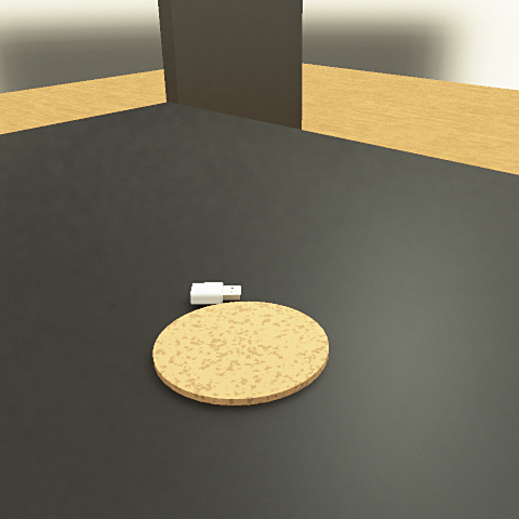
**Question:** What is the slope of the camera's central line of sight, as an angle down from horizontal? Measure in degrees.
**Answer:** 25 degrees.

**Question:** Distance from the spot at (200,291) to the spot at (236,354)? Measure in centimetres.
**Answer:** 7 centimetres.

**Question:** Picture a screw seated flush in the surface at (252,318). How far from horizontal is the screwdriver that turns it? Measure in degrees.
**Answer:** 90 degrees.

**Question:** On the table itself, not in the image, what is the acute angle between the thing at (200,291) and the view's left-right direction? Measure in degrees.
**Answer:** 0 degrees.

